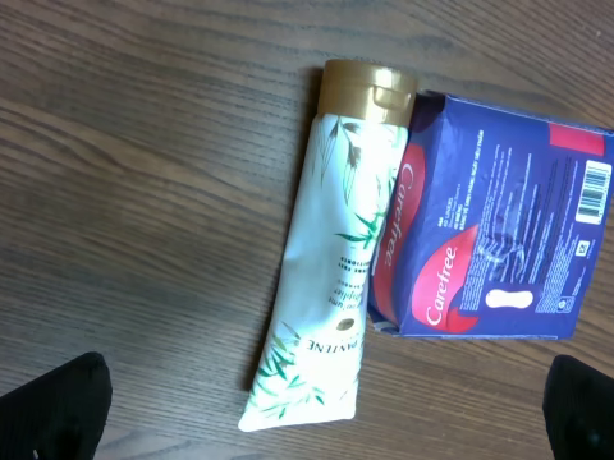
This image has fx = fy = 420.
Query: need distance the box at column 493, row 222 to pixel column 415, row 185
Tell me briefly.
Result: Best guess: 4.4 centimetres.
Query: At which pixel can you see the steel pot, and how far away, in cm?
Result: I don't see the steel pot anywhere in the frame.
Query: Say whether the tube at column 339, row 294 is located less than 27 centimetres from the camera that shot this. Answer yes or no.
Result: yes
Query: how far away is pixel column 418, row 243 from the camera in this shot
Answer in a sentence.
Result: Its depth is about 20.0 centimetres.
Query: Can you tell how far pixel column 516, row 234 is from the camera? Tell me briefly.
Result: 20.7 centimetres.
